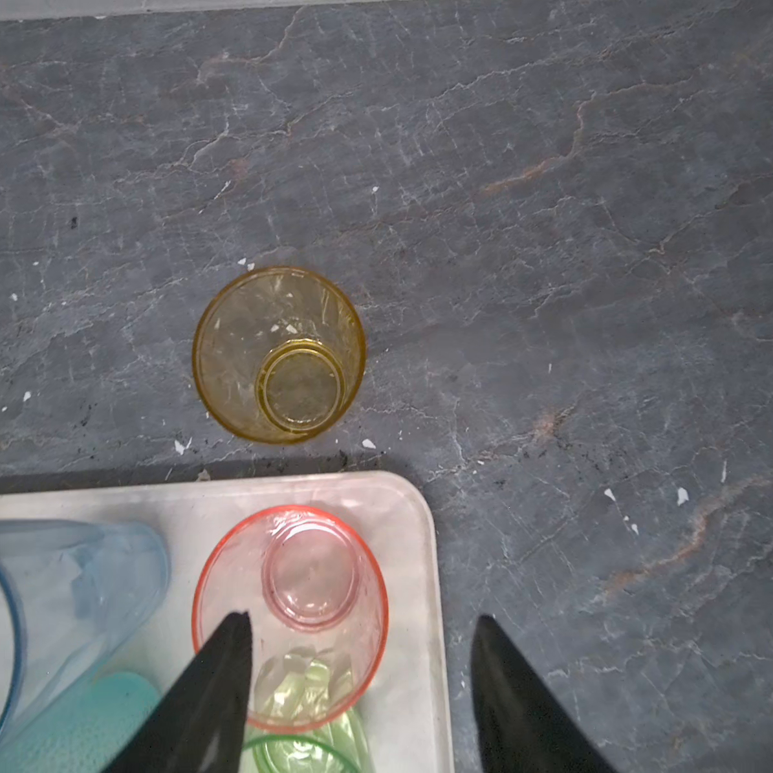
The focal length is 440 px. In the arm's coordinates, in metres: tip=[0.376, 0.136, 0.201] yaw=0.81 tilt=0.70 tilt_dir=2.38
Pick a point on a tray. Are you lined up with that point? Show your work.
Tray: pixel (376, 502)
Where the gripper would land if lowered vertically: (366, 544)
Gap right in the picture ≈ 0.006 m
Gap up in the picture ≈ 0.025 m
Picture right, in the arm's axes = (cos(yaw), sin(yaw)) = (cos(0.81), sin(0.81)) = (0.689, 0.724)
Picture up, in the arm's axes = (-sin(yaw), cos(yaw)) = (-0.724, 0.689)
Move = gap right × picture right + gap up × picture up = 0.006 × (0.689, 0.724) + 0.025 × (-0.724, 0.689) = (-0.014, 0.022) m
Goal = tip + move = (0.376, 0.136) + (-0.014, 0.022) = (0.362, 0.158) m
Length of the move = √((-0.014)² + 0.022²) = 0.026 m
Lined up (within 0.02 m)? 0.026 ≥ 0.02, so no
